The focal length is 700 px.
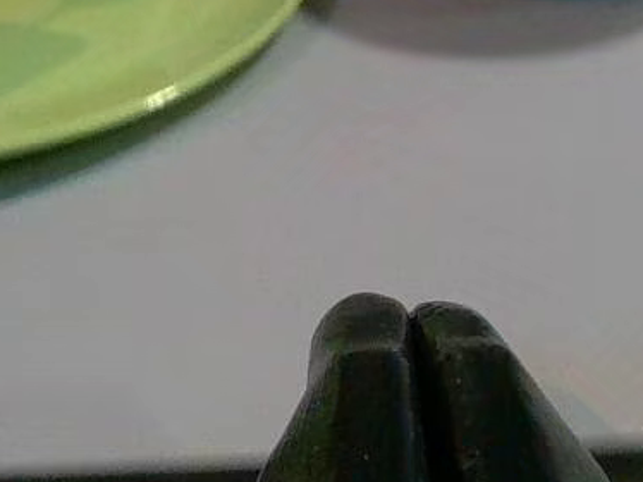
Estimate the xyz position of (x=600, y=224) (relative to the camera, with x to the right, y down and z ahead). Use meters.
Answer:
(0.061, -0.004, 0.149)

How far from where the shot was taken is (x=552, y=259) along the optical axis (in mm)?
143

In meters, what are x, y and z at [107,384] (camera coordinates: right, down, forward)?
(-0.040, 0.027, 0.130)

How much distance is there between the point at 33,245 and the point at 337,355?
0.373ft

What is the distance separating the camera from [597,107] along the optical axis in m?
0.181

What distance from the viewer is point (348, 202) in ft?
0.534

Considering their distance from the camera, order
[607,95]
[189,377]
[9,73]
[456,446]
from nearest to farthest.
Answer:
[456,446] → [189,377] → [607,95] → [9,73]

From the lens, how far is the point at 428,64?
20.4 cm

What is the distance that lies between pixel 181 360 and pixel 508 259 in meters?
0.070

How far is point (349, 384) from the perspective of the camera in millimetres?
69

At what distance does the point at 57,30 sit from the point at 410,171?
140mm

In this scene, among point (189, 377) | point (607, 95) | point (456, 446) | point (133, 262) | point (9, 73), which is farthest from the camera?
point (9, 73)

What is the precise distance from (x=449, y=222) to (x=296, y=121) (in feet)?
0.189

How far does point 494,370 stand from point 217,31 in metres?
0.182

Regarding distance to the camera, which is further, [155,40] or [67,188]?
[155,40]

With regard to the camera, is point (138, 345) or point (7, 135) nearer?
point (138, 345)

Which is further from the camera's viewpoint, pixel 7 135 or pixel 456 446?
pixel 7 135

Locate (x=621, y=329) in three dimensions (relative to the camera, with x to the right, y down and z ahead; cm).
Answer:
(5.7, 1.7, 12.7)

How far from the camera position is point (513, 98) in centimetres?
18.8

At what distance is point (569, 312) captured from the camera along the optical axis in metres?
0.132

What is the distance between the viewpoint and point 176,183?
0.573 ft

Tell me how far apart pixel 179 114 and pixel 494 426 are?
15.4 cm

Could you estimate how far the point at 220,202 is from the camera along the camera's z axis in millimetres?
168
